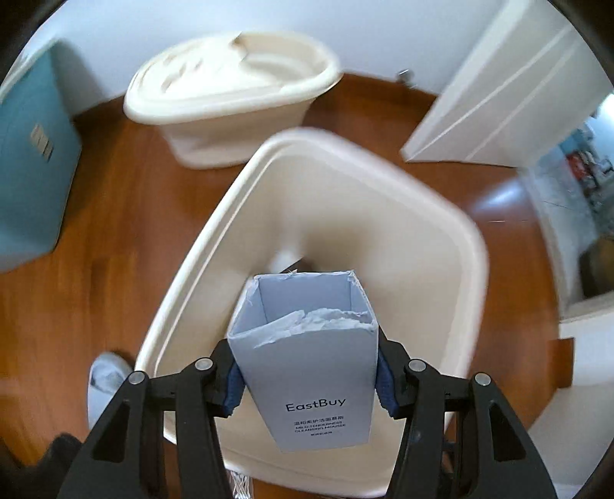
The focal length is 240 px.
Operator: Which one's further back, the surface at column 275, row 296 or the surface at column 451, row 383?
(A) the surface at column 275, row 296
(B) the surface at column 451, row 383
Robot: A
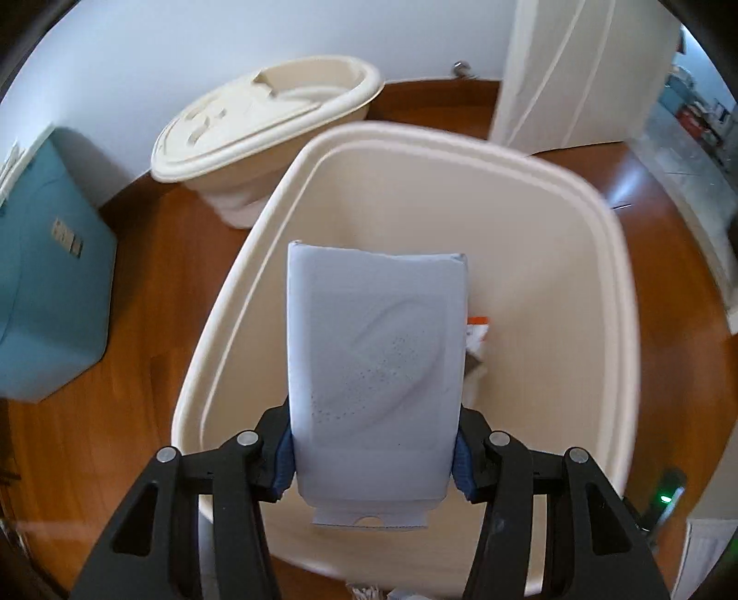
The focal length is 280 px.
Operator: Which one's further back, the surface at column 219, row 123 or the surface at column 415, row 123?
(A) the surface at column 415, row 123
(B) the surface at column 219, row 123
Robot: A
